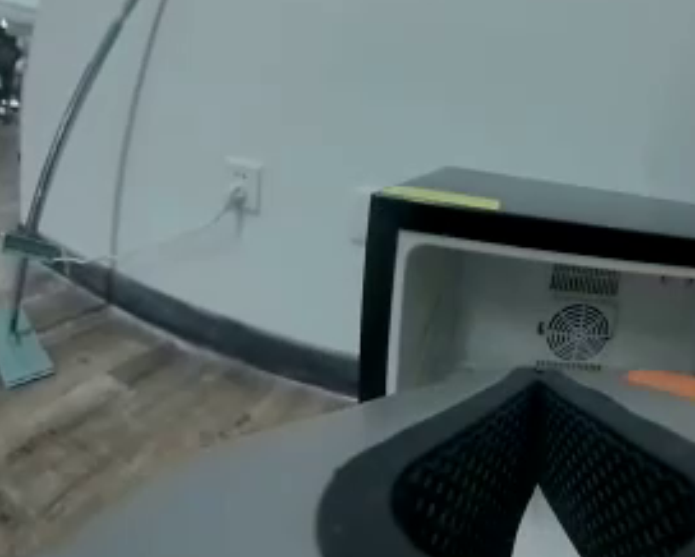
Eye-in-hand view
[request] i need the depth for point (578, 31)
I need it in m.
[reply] 0.438
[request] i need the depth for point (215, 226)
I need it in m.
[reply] 0.848
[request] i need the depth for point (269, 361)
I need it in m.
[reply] 0.878
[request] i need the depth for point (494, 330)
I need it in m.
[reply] 0.462
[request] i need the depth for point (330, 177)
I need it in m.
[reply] 0.699
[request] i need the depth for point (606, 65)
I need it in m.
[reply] 0.433
